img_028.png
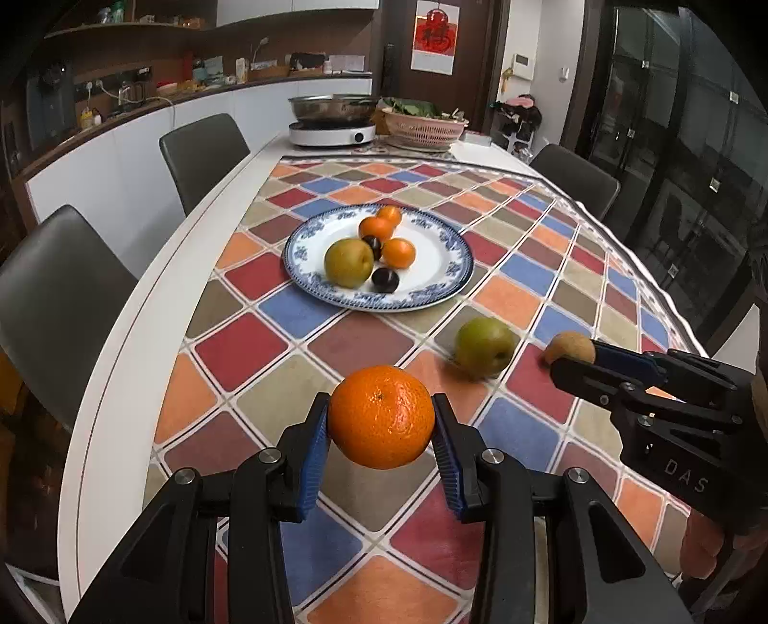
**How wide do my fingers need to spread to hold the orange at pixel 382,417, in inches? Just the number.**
1.5

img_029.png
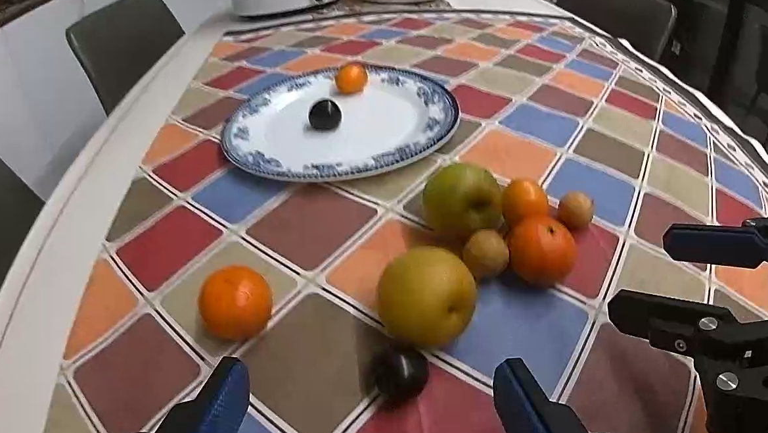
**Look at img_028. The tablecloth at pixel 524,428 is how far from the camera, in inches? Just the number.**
8.0

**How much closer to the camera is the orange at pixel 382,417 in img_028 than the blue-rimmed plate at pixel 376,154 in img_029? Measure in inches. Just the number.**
8.6

